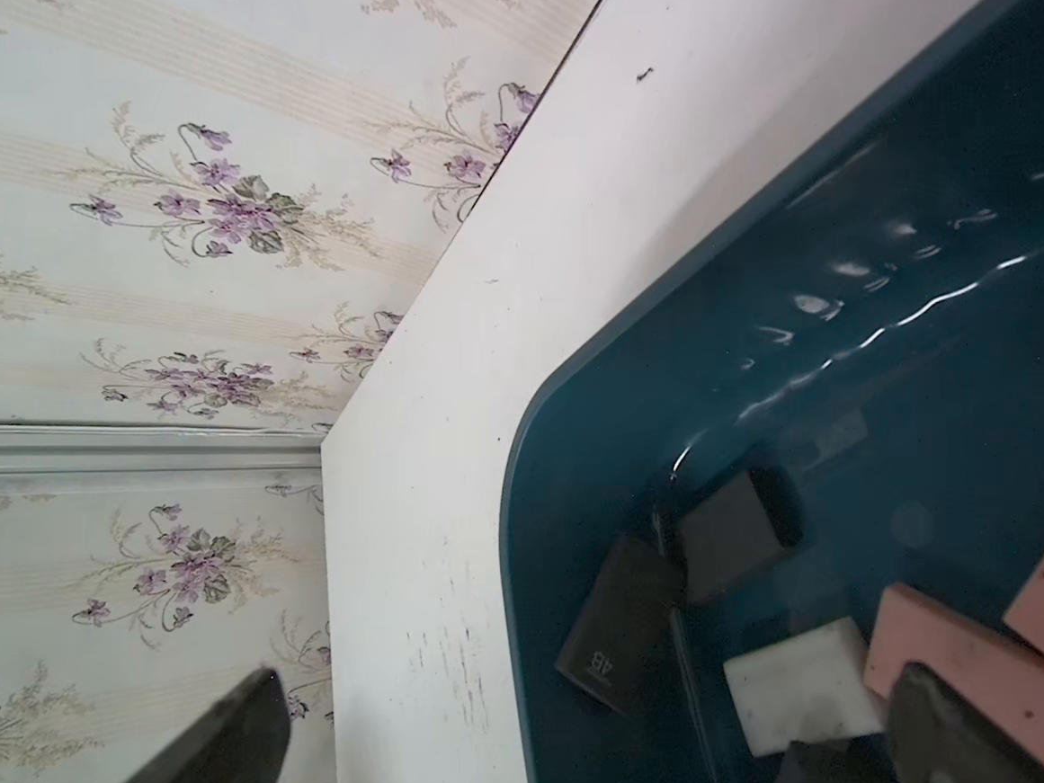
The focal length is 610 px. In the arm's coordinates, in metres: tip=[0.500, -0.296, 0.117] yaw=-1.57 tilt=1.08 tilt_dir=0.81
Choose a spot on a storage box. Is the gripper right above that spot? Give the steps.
Storage box: at (953, 199)
Spot straight below the gripper: (891, 618)
Gap right in the image ≈ 0.029 m
Gap up in the image ≈ 0.088 m
Image right, in the arm's axes = (cos(yaw), sin(yaw)) = (cos(-1.57), sin(-1.57)) = (0.001, -1.000)
Image up, in the arm's axes = (-sin(yaw), cos(yaw)) = (1.000, 0.001)
Move = gap right * image right + gap up * image up = 0.029 * (0.001, -1.000) + 0.088 * (1.000, 0.001) = (0.088, -0.029) m
Target = tip + move = (0.500, -0.296) + (0.088, -0.029) = (0.588, -0.325) m
Length of the move = sqrt(0.088^2 + (-0.029)^2) = 0.093 m
Lined up (within 0.02 m)? 0.093 >= 0.02, so no
